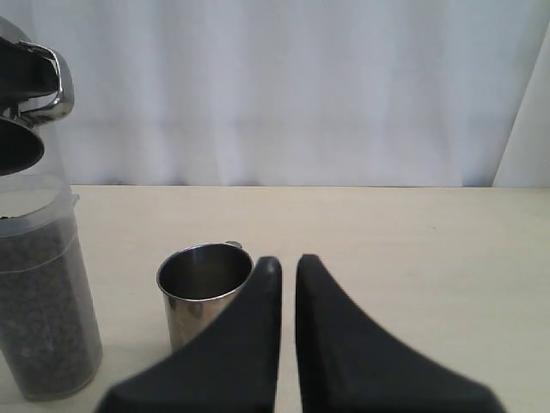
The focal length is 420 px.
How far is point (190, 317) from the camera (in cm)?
34.5
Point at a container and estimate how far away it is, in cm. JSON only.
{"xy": [50, 343], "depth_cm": 33.6}
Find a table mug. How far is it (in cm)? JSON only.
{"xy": [203, 275], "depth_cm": 41.2}
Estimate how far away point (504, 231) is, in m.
0.61
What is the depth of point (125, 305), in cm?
47.1
